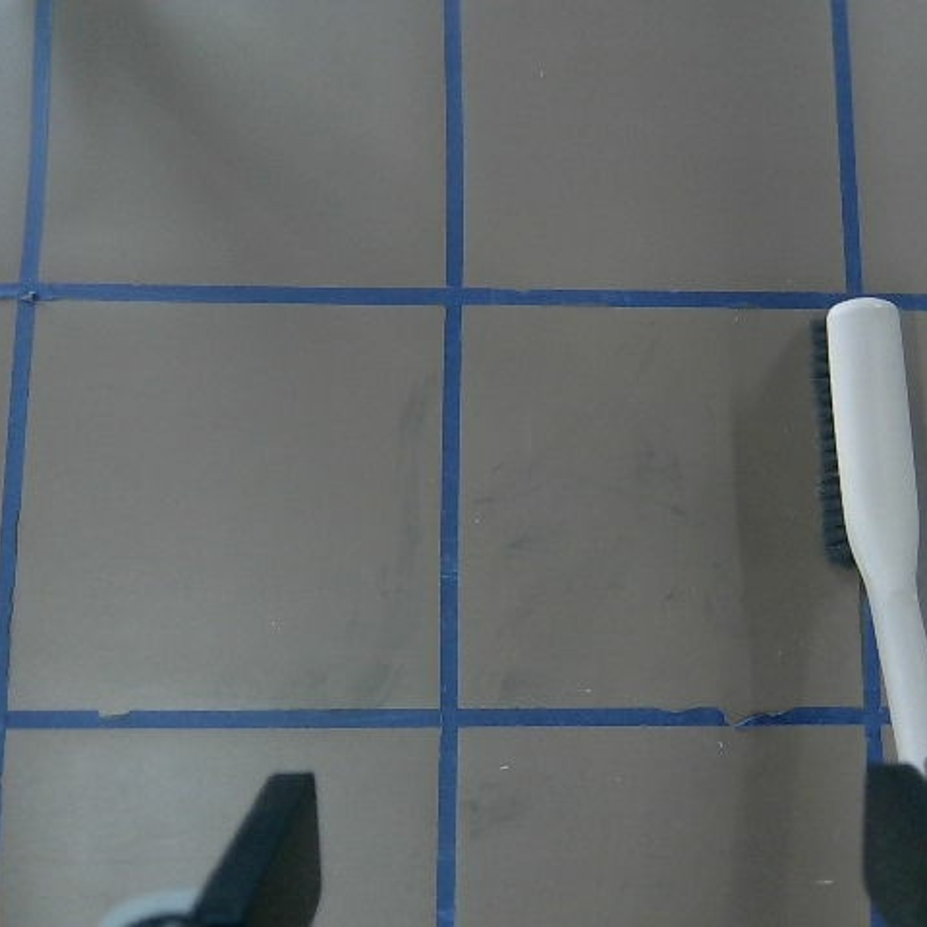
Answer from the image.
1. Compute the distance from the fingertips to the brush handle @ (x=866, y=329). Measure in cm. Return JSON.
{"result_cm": 37.9}
